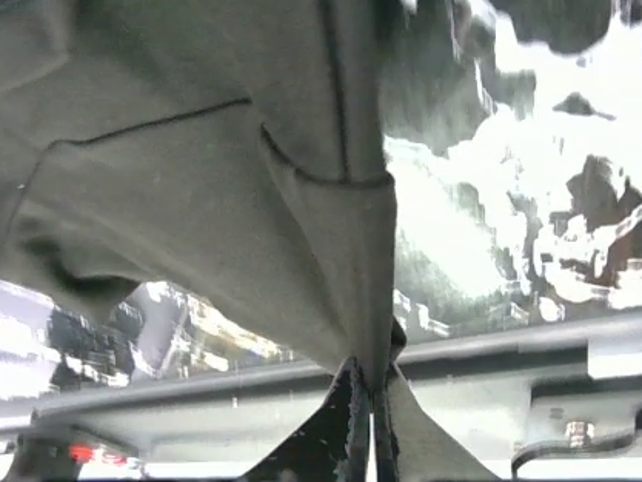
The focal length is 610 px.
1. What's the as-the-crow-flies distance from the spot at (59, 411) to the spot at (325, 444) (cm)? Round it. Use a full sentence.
The distance separating the spot at (59, 411) and the spot at (325, 444) is roughly 49 cm.
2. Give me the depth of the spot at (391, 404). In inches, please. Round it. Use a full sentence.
The z-distance from the camera to the spot at (391, 404) is 4 in.
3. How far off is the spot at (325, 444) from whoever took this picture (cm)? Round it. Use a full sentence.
The spot at (325, 444) sits 9 cm from the camera.
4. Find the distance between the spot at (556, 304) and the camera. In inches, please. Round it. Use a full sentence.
The camera is separated from the spot at (556, 304) by 8 in.
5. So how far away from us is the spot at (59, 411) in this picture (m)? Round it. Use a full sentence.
From where the picture was taken, the spot at (59, 411) is about 0.52 m away.
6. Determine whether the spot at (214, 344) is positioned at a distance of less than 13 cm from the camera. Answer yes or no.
No.
